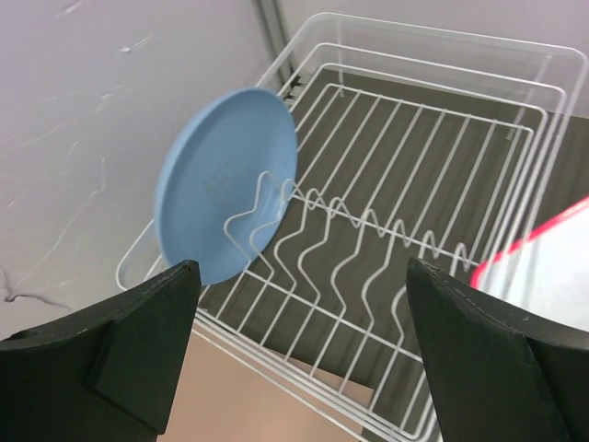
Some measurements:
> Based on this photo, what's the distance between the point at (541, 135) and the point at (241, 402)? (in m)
About 0.455 metres, straight-line.
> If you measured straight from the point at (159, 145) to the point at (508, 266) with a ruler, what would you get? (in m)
About 0.401 metres.
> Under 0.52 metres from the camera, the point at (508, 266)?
Yes
